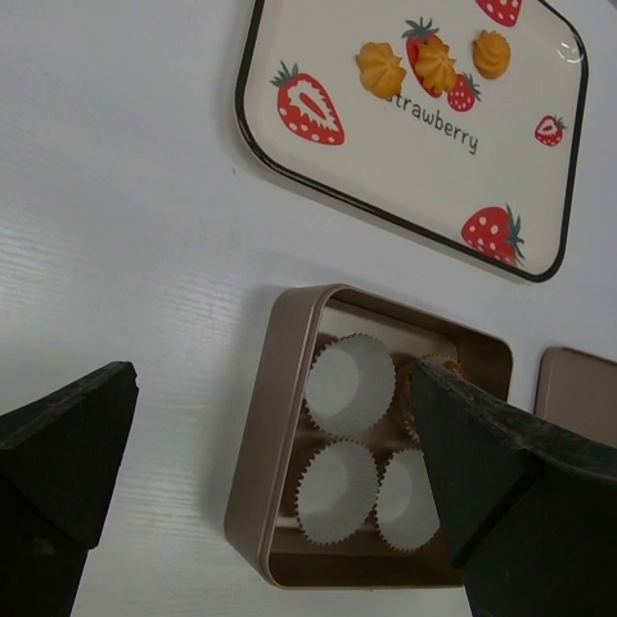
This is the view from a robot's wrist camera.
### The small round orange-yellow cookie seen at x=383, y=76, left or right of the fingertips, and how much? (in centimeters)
right 7.6

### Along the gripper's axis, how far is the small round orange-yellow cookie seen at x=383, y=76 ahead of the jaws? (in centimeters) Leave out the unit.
29.2

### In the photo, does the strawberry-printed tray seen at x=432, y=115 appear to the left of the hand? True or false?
false

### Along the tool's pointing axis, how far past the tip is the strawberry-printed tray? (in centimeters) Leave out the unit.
31.0

